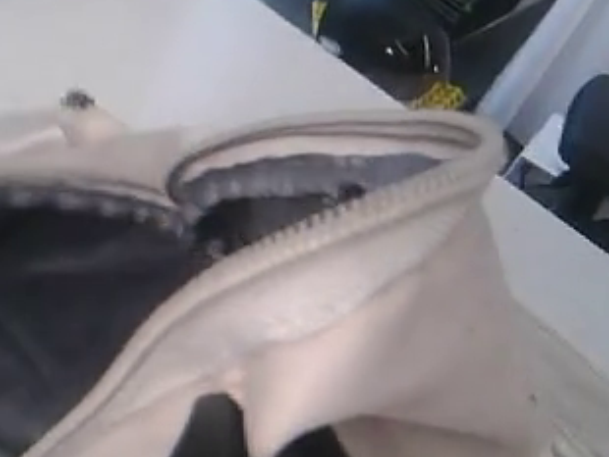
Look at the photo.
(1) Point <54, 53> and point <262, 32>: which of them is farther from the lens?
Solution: Point <262, 32>.
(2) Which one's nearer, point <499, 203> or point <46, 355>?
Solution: Point <46, 355>.
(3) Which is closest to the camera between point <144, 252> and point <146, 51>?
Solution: Point <144, 252>.
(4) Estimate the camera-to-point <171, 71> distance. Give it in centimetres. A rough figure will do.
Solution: About 76 centimetres.
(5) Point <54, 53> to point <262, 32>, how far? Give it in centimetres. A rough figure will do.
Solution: About 23 centimetres.
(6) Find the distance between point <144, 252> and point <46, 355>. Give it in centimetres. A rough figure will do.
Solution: About 5 centimetres.
